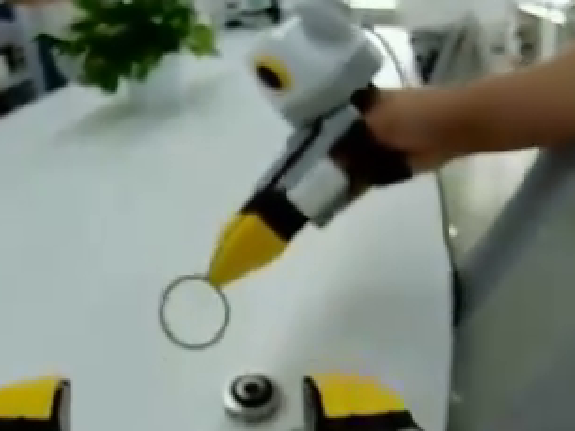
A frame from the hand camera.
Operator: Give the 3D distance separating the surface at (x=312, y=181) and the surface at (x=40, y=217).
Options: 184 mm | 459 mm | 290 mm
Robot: 459 mm
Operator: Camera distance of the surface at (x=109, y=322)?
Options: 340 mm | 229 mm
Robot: 340 mm
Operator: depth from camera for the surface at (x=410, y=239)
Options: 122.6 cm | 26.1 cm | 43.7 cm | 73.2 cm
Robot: 43.7 cm
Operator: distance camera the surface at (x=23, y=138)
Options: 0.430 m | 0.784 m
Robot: 0.784 m
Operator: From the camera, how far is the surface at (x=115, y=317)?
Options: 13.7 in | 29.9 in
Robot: 13.7 in
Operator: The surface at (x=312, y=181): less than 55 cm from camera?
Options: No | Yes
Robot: Yes
